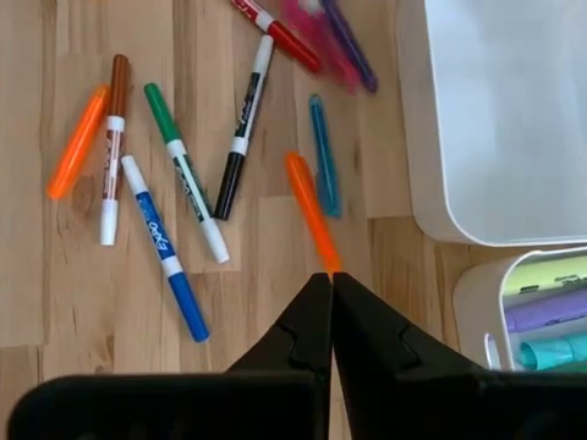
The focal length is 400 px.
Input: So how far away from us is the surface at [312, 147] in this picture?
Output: 280 millimetres.
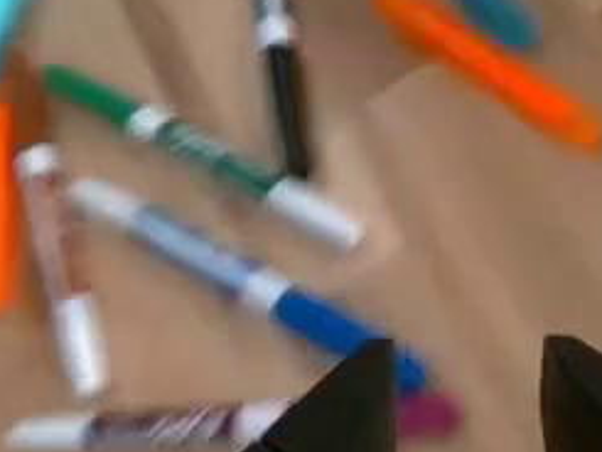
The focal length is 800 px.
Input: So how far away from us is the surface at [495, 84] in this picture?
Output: 234 millimetres.
